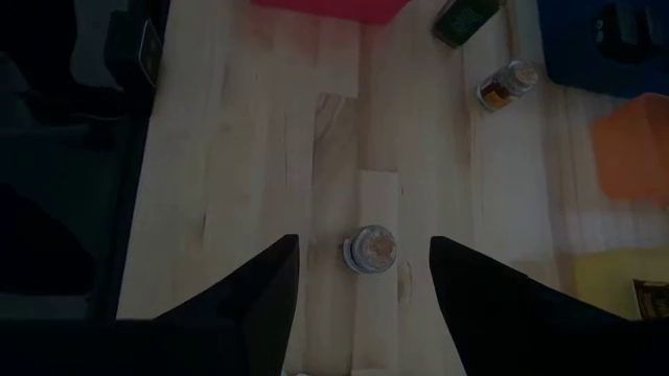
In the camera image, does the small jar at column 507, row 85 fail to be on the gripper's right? no
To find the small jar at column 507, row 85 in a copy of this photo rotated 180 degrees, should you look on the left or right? left
